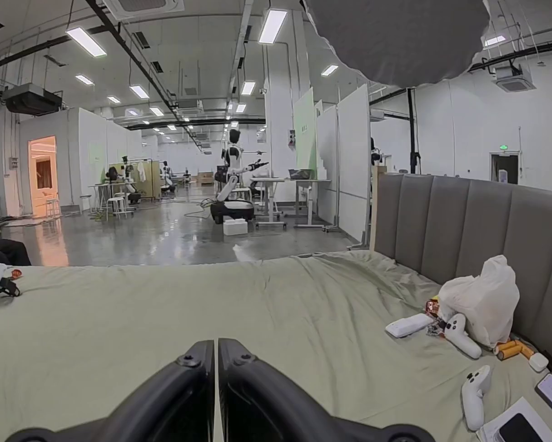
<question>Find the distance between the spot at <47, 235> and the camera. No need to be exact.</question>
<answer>The depth is 342 centimetres.</answer>
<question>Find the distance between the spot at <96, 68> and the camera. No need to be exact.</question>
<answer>The depth is 511 centimetres.</answer>
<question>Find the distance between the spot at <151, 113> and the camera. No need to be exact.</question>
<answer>The depth is 660 centimetres.</answer>
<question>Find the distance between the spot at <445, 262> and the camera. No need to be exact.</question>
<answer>The depth is 73 centimetres.</answer>
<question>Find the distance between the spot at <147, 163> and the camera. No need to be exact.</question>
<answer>The depth is 633 centimetres.</answer>
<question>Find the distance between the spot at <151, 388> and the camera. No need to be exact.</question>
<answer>The depth is 6 centimetres.</answer>
